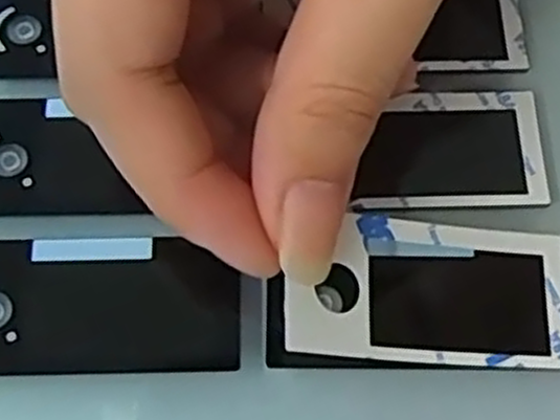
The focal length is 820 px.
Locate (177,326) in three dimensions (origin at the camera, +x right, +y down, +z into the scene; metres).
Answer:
(-0.020, 0.023, 0.162)

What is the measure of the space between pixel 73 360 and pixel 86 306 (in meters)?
0.011

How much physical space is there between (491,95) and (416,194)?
29 mm

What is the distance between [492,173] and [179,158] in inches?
2.89

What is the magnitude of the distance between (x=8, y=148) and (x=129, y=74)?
0.194 ft

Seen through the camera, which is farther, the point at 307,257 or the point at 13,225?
the point at 13,225

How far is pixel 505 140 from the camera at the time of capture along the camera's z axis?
178mm

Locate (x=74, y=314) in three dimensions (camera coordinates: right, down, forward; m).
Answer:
(-0.040, 0.021, 0.163)

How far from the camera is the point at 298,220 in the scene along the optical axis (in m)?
0.141

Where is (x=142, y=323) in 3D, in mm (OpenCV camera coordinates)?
(-27, 22, 162)

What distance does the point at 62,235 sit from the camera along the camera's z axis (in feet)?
0.554

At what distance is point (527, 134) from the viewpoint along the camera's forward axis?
178 mm

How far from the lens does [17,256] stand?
0.168 meters

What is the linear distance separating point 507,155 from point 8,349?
4.32 inches

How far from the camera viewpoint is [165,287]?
166mm

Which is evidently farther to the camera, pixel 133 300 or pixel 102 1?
pixel 133 300

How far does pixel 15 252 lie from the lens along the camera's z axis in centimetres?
16.8

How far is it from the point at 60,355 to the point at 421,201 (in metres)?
0.079

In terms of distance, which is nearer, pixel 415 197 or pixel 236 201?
pixel 236 201

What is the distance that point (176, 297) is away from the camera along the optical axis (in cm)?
16.5

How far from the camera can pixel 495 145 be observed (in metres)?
0.177
